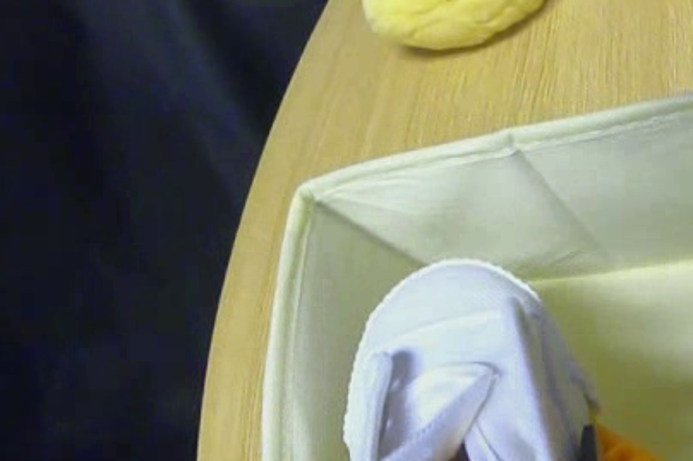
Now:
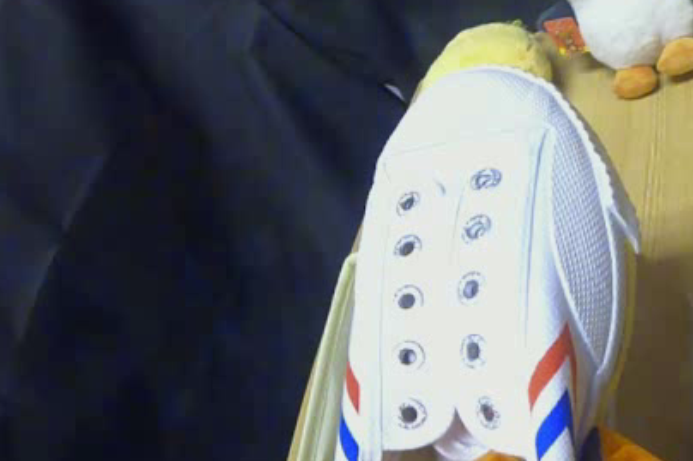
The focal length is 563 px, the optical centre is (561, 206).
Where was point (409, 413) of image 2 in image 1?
moved
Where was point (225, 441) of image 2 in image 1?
[116, 410]
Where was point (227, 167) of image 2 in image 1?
[106, 70]
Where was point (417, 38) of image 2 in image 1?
out of view
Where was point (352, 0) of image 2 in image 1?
out of view
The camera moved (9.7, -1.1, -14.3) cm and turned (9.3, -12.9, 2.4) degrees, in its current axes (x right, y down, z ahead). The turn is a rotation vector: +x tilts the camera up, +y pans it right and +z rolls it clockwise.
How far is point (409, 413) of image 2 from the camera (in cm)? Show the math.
Same point in image 1: it moved, so can't triangulate
Depth ≈ 13.1 cm
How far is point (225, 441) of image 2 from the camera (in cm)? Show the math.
Same point in image 1: (116, 410)
Lens distortion: too large to triangulate
Depth ≈ 78.8 cm
